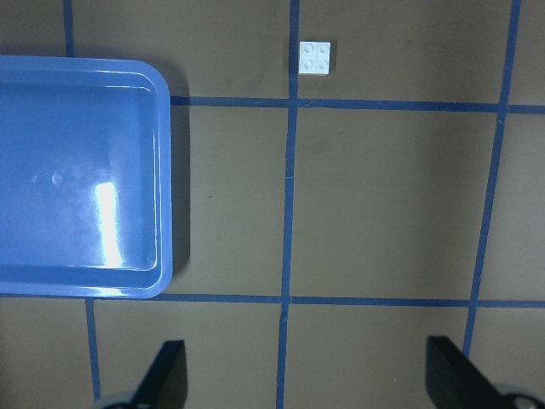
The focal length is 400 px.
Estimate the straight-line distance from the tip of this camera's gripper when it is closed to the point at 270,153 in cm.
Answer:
31.7

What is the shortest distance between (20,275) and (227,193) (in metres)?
0.271

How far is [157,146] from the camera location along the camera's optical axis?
0.446m

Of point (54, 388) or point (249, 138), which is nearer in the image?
point (249, 138)

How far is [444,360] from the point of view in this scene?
129mm

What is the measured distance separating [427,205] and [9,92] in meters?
0.493

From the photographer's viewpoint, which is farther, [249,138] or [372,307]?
[372,307]

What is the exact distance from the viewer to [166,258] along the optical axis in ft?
1.486

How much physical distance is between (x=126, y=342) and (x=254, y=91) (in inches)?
13.91

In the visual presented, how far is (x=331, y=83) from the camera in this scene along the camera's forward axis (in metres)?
0.438

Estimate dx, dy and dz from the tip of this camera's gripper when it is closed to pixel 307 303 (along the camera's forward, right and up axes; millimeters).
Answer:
(337, 30, -67)

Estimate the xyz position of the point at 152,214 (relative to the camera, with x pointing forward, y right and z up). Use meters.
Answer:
(0.469, -0.145, -0.012)

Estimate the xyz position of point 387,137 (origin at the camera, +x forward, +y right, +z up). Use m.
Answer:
(0.451, 0.129, 0.076)

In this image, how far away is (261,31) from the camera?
426 mm

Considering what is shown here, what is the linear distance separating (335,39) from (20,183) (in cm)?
39.5

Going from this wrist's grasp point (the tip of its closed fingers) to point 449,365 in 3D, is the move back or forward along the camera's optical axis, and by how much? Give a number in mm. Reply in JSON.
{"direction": "back", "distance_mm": 35}

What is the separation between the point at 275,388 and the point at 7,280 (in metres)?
0.357

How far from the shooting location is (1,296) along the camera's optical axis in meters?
0.494

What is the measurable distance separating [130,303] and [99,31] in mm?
319

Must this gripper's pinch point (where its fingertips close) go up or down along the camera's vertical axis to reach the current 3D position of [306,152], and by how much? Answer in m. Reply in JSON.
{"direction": "up", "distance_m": 0.118}

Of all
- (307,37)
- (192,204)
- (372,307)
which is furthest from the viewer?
(372,307)

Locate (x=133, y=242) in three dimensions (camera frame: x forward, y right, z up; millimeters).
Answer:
(477, -170, -46)

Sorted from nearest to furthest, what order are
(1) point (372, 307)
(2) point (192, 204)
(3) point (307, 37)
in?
(3) point (307, 37), (2) point (192, 204), (1) point (372, 307)

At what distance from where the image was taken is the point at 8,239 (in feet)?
1.564

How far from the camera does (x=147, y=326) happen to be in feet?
1.653

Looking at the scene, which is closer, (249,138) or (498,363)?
(249,138)

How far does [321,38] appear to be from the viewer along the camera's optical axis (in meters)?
0.427
